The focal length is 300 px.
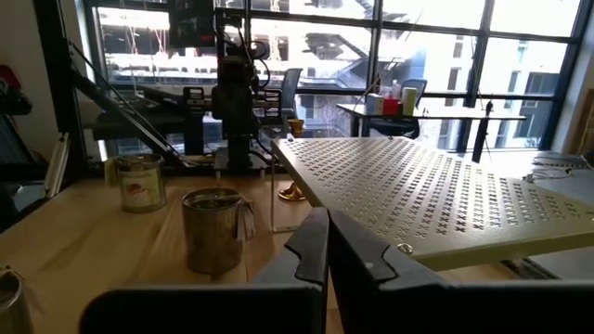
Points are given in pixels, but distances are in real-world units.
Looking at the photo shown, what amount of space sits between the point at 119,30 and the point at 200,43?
90.18 inches

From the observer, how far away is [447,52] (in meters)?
4.003

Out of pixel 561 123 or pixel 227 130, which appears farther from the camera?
pixel 561 123

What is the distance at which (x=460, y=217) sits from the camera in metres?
0.213

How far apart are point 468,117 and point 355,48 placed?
5.572ft

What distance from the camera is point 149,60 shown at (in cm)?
307.3

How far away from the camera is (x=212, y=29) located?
3.997ft

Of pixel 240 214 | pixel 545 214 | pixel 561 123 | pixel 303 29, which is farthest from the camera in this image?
pixel 561 123

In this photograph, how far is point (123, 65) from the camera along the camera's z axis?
3.043 meters

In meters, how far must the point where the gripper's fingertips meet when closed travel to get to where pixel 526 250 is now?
0.152

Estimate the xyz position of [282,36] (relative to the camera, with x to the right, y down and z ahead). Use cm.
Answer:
(-23.8, -152.0, 350.4)

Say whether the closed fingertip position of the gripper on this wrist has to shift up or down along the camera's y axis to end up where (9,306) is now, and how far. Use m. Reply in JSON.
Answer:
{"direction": "down", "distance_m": 0.086}

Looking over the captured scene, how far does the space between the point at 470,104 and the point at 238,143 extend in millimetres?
4497

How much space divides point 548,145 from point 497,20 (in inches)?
88.78

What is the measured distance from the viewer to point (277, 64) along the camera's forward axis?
3.592 metres

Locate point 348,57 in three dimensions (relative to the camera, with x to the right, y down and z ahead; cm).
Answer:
(56.5, -135.9, 372.1)

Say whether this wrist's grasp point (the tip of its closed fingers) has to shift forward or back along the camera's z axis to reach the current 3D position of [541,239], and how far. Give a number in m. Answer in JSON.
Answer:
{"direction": "forward", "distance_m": 0.078}

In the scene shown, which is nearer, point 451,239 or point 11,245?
point 451,239

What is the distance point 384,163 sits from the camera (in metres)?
0.343

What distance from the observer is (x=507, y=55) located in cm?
421.0

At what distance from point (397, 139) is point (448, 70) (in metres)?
4.251

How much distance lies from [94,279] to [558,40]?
230.50 inches

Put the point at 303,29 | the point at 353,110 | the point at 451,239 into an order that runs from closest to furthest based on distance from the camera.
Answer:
the point at 451,239 < the point at 353,110 < the point at 303,29

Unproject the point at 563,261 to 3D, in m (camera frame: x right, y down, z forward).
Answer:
(0.361, 0.131, 0.411)

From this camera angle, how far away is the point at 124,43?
297.8 cm

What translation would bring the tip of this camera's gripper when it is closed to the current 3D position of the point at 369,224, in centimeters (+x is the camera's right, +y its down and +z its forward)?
(3.4, 2.0, 9.1)

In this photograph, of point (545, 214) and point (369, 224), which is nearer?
point (369, 224)
